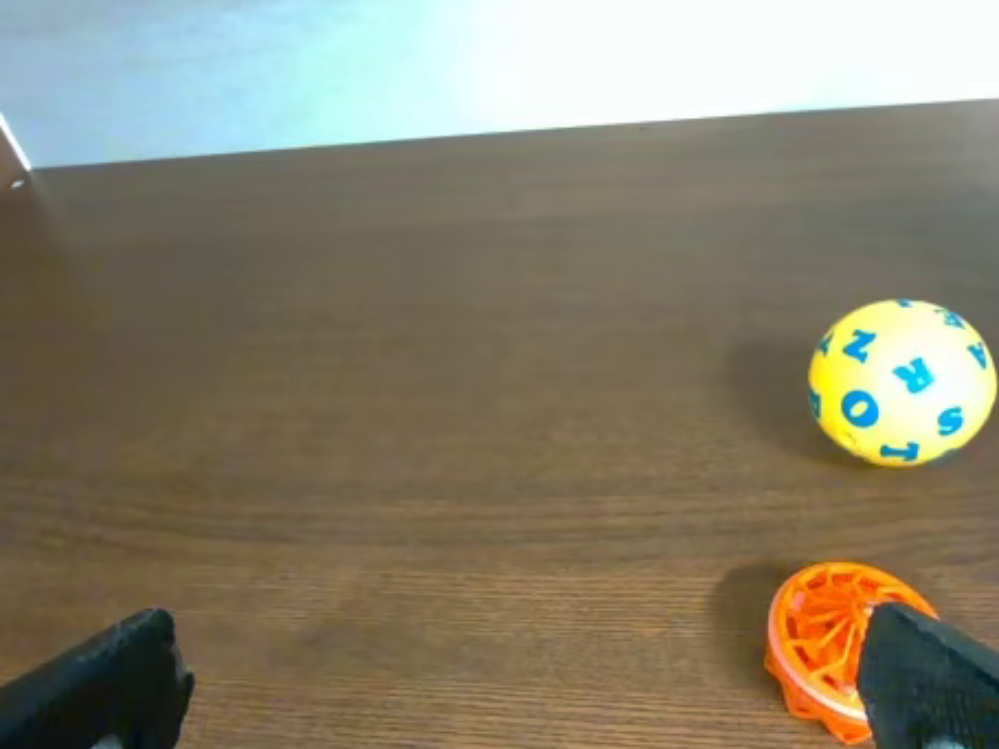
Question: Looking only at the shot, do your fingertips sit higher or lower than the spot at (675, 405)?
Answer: In the shot, the fingertips appear lower than the spot at (675, 405).

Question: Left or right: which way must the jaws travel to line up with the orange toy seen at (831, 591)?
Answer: Right.

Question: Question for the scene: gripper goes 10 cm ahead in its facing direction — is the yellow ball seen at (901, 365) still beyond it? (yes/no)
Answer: yes

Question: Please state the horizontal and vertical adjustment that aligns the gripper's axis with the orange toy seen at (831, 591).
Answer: Move 9.6 cm right and 8.5 cm down.

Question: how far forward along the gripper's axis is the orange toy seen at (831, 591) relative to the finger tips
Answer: Something like 10.5 cm.

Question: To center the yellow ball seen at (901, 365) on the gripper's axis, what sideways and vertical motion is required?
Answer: It's 13.3 cm right and 3.1 cm down.

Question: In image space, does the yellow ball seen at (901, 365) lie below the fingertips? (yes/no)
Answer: No.

